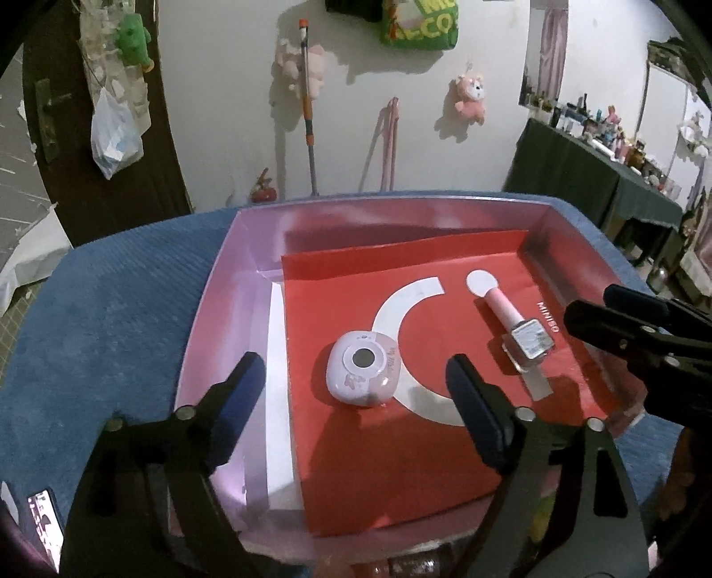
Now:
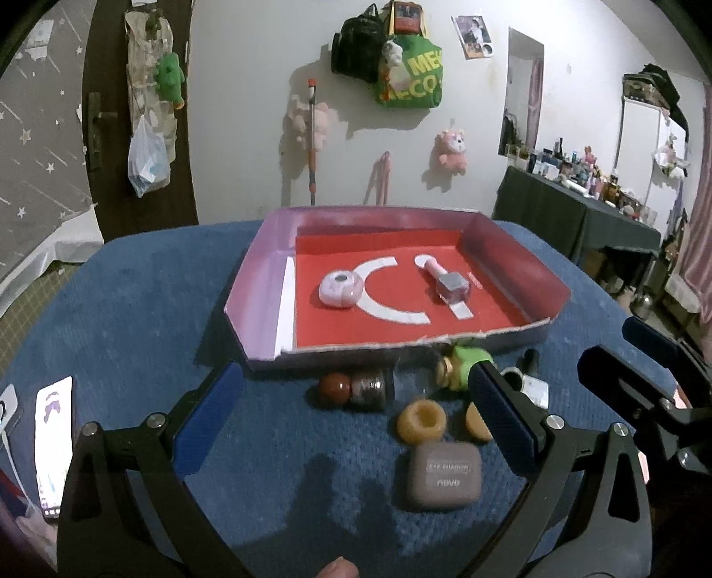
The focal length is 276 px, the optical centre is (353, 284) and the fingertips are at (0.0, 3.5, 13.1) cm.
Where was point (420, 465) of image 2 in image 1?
out of view
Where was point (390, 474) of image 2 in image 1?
out of view
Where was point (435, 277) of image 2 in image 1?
[505, 326]
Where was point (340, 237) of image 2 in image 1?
[353, 250]
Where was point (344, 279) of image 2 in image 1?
[369, 362]
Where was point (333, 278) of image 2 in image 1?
[350, 357]
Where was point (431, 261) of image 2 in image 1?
[494, 290]
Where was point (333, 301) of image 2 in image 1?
[353, 399]
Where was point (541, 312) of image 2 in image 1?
[625, 379]
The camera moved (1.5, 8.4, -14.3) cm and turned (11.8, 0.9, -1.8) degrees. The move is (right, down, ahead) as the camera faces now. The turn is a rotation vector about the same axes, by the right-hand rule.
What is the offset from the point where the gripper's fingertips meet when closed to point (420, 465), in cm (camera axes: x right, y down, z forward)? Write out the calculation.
Match in image 1: out of view, so can't triangulate
Depth ≈ 14.1 cm
Right of the camera ≈ 4.2 cm
Down from the camera ≈ 11.3 cm
Offset = (right, down, depth) - fingertips = (4.2, 11.3, 14.1) - (0.0, 3.5, 13.1) = (4.2, 7.8, 1.0) cm
Between the fingers? no
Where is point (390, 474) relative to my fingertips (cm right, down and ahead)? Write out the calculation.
Match in image 1: out of view, so can't triangulate
Depth ≈ 15.1 cm
Right of the camera ≈ 2.5 cm
Down from the camera ≈ 12.7 cm
Offset = (right, down, depth) - fingertips = (2.5, 12.7, 15.1) - (0.0, 3.5, 13.1) = (2.5, 9.2, 2.0) cm
Between the fingers? no
